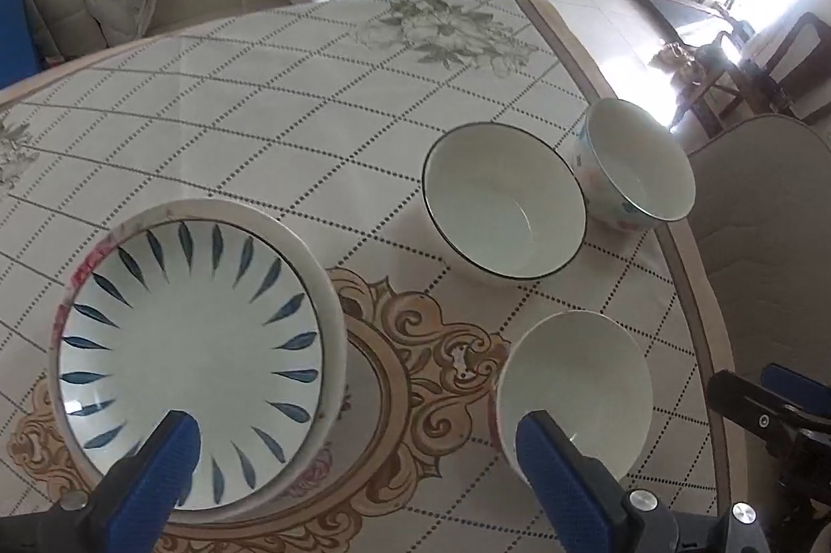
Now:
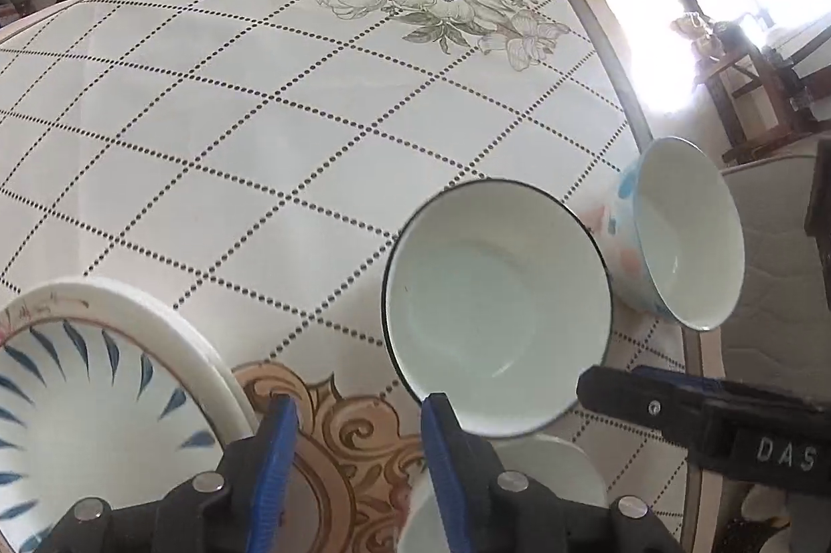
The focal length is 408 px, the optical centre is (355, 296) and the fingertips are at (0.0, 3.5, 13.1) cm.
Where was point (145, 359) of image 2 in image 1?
[247, 249]
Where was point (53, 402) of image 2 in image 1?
[149, 301]
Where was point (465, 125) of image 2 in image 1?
[467, 113]
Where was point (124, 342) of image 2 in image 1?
[234, 233]
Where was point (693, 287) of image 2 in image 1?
[658, 201]
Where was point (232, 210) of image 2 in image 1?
[305, 169]
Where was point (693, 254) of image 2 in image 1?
[655, 189]
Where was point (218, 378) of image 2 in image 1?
[310, 252]
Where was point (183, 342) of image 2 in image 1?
[285, 231]
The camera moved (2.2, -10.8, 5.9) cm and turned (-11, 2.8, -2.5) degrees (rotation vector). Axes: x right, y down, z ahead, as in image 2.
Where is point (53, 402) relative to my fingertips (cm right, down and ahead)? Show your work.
Match in image 1: (149, 301)
Lens distortion: too large to triangulate
Estimated depth ≈ 17.7 cm
Right of the camera ≈ -16.9 cm
Down from the camera ≈ 6.0 cm
Offset = (right, down, depth) − fingertips = (-16.9, 6.0, 17.7) − (0.0, 3.5, 13.1) = (-16.9, 2.5, 4.6) cm
Is that point where the fingertips would close? no
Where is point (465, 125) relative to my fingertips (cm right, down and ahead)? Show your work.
Match in image 1: (467, 113)
Lens distortion: too large to triangulate
Estimated depth ≈ 22.9 cm
Right of the camera ≈ 6.8 cm
Down from the camera ≈ -10.5 cm
Offset = (right, down, depth) − fingertips = (6.8, -10.5, 22.9) − (0.0, 3.5, 13.1) = (6.8, -14.0, 9.8) cm
Is that point where the fingertips would close? no
